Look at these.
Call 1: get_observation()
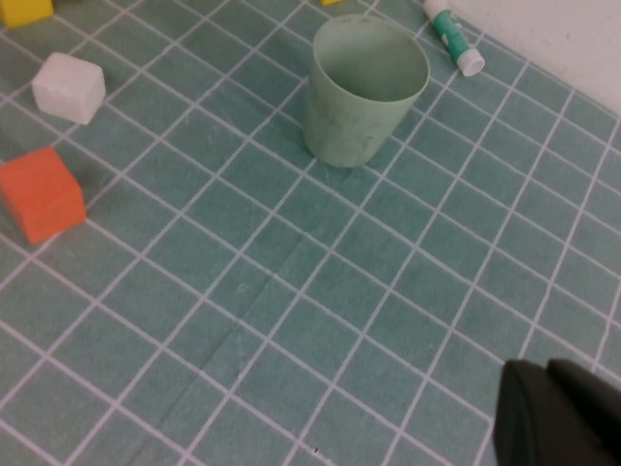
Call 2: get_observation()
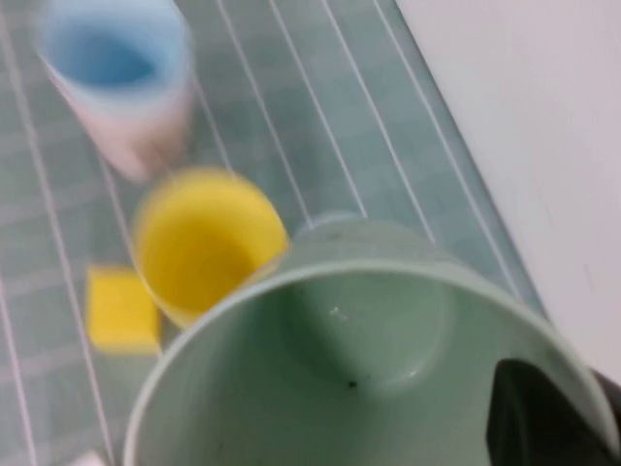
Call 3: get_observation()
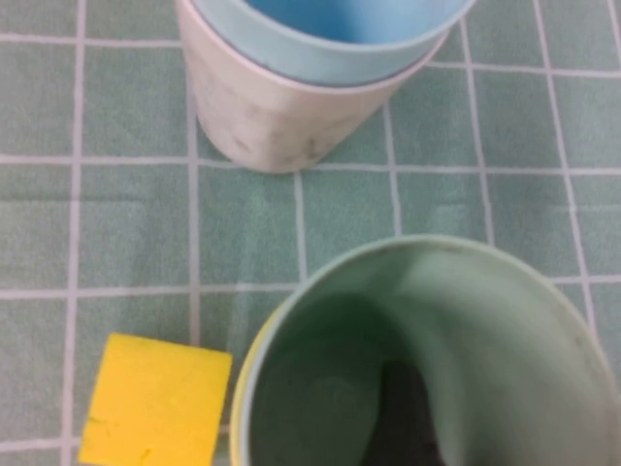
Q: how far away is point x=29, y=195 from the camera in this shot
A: 20.5 cm
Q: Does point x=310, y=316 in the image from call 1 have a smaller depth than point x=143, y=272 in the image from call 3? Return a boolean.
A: False
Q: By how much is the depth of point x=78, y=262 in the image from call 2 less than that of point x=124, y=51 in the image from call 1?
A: 8.1 cm
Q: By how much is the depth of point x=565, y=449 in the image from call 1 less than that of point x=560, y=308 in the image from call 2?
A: 33.7 cm
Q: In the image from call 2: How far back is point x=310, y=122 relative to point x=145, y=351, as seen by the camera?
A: 6.0 cm
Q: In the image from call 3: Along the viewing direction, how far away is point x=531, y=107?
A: 25.9 cm
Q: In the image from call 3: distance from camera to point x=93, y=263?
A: 20.4 cm
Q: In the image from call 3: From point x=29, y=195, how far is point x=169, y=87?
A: 6.5 cm
